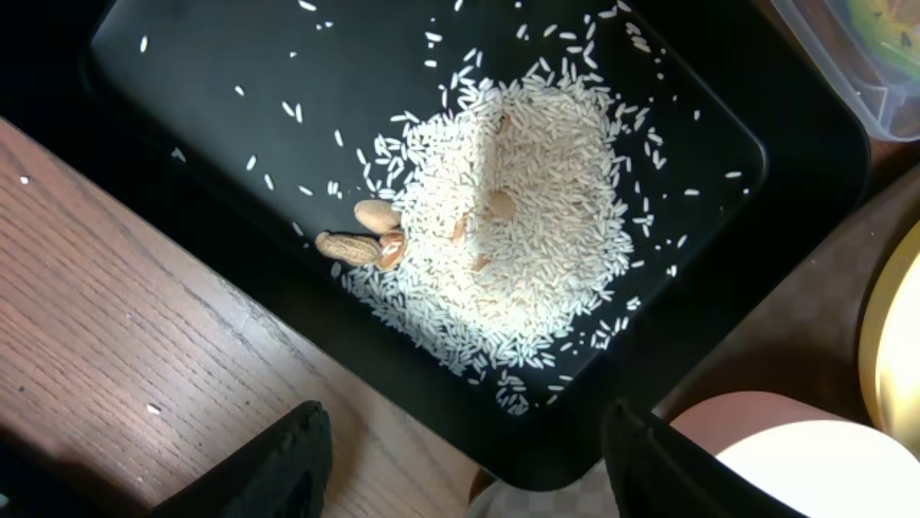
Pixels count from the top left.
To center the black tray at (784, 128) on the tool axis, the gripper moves 12.9 cm right and 3.8 cm up.
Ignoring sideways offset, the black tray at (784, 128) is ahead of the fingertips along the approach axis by 11.9 cm.
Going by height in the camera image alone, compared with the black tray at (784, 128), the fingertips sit lower.
